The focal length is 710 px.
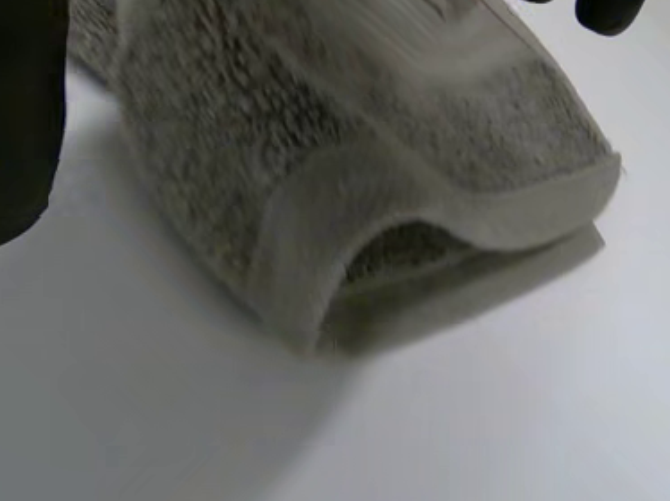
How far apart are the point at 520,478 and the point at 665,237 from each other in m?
0.16

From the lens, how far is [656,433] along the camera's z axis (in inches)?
11.25

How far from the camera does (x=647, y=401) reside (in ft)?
0.95

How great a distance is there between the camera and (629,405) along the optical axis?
0.931ft

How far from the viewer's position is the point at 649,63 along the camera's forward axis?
450mm

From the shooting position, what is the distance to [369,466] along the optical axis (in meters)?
0.23

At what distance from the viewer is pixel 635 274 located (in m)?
0.32

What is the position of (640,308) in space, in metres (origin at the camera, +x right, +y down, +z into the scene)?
(0.133, 0.025, 0.311)

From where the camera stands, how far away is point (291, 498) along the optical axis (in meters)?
0.21

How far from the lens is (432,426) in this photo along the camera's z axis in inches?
9.45

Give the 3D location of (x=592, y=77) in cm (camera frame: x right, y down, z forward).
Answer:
(14.9, -10.0, 40.1)

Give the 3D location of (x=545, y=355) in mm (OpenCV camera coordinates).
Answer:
(80, 39, 274)

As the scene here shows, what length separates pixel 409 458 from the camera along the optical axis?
23.2 cm
